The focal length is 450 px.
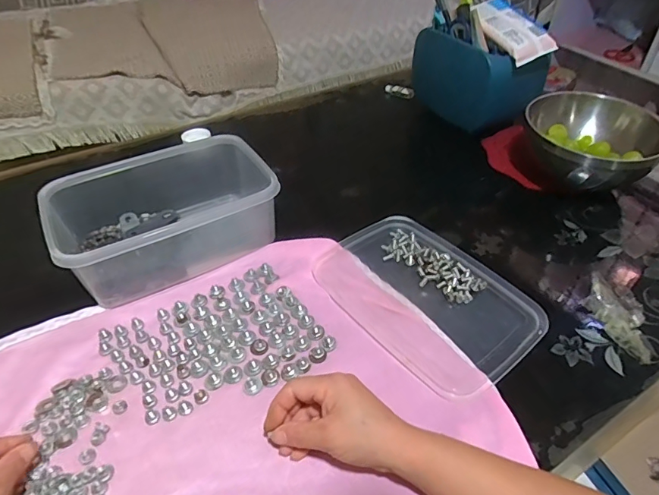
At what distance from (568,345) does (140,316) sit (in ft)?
1.505

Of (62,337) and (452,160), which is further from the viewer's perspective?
(452,160)

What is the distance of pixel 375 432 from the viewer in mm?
348

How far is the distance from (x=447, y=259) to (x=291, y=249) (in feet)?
0.621

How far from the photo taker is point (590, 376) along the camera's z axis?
0.441 meters

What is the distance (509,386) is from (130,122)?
107.0 centimetres

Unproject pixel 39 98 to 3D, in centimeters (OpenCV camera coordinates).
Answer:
(-64.0, -33.1, 104.5)

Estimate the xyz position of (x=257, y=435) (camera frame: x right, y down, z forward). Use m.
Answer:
(-0.063, 0.166, 0.403)

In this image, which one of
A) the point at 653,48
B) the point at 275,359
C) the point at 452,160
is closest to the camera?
the point at 275,359

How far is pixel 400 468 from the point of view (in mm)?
342

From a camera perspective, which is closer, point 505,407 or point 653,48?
point 505,407

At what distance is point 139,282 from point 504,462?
0.415m

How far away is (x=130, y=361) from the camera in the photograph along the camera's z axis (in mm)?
461

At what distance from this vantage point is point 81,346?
47.3 cm

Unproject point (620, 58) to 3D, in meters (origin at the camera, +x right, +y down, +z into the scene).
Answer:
(1.024, -0.664, 1.518)

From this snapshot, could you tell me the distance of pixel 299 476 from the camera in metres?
0.376

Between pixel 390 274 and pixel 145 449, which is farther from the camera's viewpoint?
pixel 390 274

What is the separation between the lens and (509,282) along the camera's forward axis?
51.5cm

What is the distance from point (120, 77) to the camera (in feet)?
3.620

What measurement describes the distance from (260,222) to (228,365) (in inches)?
7.56

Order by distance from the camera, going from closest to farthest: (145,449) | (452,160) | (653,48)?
(145,449) < (452,160) < (653,48)

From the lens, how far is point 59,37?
1236 mm

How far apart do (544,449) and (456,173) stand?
0.471m
